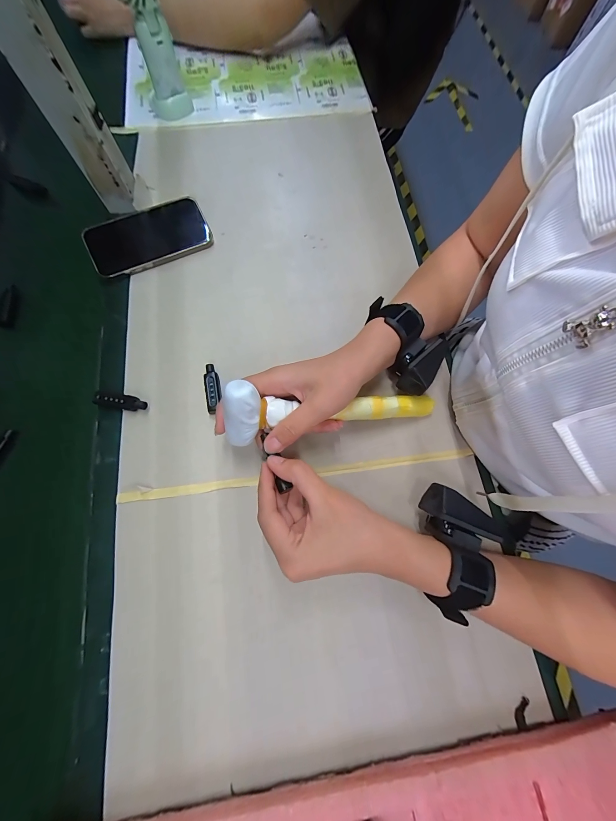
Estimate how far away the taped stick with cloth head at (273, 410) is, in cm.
28.5
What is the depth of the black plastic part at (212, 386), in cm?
32.5
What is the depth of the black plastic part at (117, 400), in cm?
31.7
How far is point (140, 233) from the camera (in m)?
0.370
